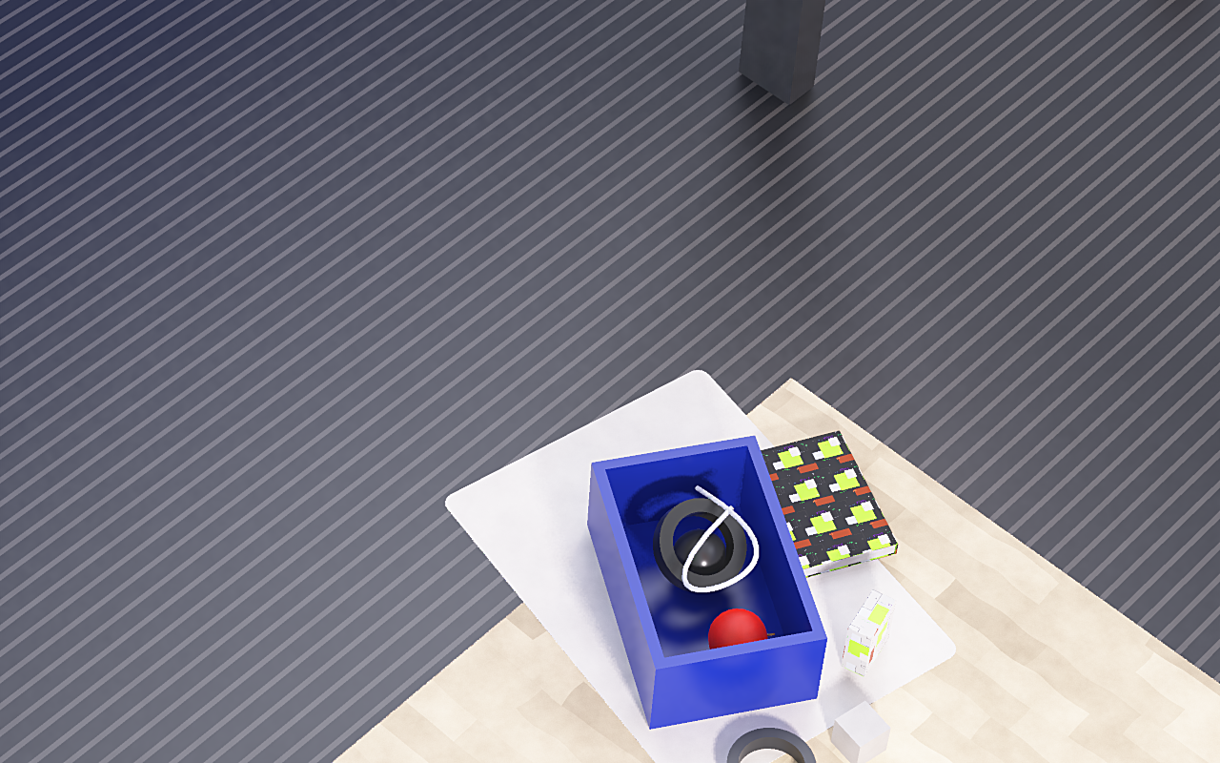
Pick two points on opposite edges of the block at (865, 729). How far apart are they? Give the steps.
Actual size ≈ 6.1 cm
Endpoints: (840, 752), (880, 716)
Size in pixels = √((880 - 840)² + (752 - 716)²) = 54 px
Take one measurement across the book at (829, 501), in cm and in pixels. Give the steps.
Actual size ≈ 11.3 cm
Endpoints: (784, 517), (869, 487)
Size in pixels = √((869 - 784)² + (517 - 487)²) = 90 px
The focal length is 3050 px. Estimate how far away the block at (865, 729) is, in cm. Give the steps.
Depth = focal length · actual size / size in pixels = 3050 · 6.1 / 54 = 344.5 cm
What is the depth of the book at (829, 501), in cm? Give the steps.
Depth = focal length · actual size / size in pixels = 3050 · 11.3 / 90 = 382.9 cm
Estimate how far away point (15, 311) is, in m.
4.859
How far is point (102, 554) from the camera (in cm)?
455.9
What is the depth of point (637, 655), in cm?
347.7
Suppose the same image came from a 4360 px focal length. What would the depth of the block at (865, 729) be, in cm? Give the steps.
Depth = focal length · actual size / size in pixels = 4360 · 6.1 / 54 = 492.5 cm
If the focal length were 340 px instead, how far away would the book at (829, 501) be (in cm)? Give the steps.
Depth = focal length · actual size / size in pixels = 340 · 11.3 / 90 = 42.7 cm
